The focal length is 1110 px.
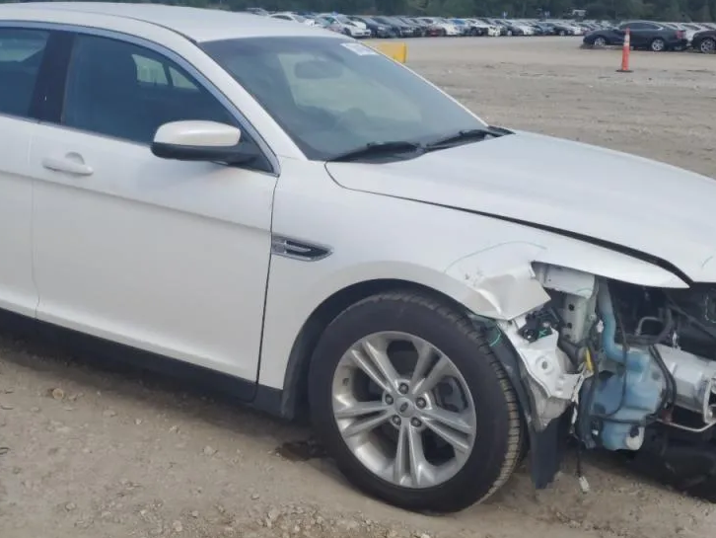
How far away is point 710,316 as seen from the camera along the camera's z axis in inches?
160

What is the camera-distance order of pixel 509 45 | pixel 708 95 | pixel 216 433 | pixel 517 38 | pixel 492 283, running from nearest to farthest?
1. pixel 492 283
2. pixel 216 433
3. pixel 708 95
4. pixel 509 45
5. pixel 517 38

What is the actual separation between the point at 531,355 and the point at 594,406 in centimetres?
41

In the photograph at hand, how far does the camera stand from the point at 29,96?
482 centimetres

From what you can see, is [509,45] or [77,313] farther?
[509,45]

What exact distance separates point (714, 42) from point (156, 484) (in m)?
44.9

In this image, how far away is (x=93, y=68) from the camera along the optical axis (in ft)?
15.4

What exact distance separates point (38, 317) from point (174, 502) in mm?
1220

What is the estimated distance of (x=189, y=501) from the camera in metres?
4.06

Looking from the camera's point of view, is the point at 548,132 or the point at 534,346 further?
the point at 548,132

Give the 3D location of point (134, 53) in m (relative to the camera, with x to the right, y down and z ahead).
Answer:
(-0.94, -0.91, 4.64)

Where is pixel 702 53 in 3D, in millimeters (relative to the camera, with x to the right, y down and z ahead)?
(13520, -8453, 44638)

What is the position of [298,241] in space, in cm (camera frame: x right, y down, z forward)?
(-22, -10, 407)

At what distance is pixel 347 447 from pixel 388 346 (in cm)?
42

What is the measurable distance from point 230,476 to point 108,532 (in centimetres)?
61

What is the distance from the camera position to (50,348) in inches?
220

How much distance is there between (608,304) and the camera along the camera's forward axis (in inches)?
154

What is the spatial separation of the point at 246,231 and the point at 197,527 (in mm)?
1102

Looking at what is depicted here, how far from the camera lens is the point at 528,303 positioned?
3712 millimetres

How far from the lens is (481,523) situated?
401cm

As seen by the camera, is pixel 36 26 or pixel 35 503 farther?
pixel 36 26

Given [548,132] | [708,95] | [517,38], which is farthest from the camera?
[517,38]

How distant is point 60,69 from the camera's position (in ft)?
15.6
